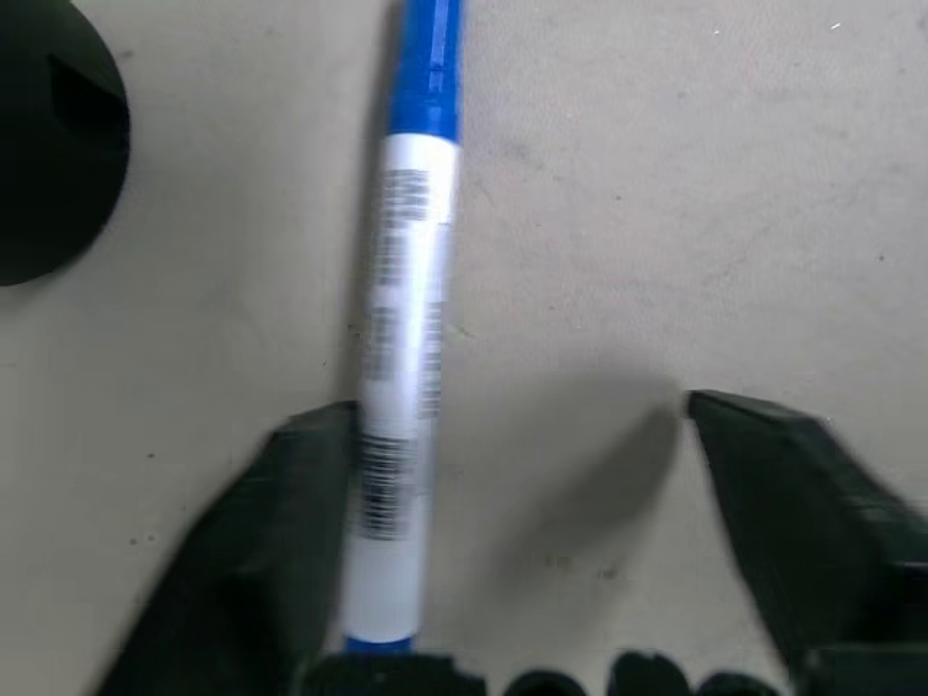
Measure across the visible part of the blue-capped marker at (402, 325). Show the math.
Real size ≈ 1.3 cm
Opposite edges: (369, 322), (441, 329)
Size in the image = sqrt((441 - 369)^2 + (329 - 322)^2) = 72 px
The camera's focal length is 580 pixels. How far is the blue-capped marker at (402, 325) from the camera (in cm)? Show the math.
Distance from the camera = focal length * real size / size in the image = 580 * 1.3 / 72 = 10.5 cm
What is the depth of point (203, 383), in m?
0.116
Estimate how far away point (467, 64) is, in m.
0.108
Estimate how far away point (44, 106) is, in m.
0.095
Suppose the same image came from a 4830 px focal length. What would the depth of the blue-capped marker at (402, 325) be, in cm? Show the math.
Distance from the camera = focal length * real size / size in the image = 4830 * 1.3 / 72 = 87.2 cm
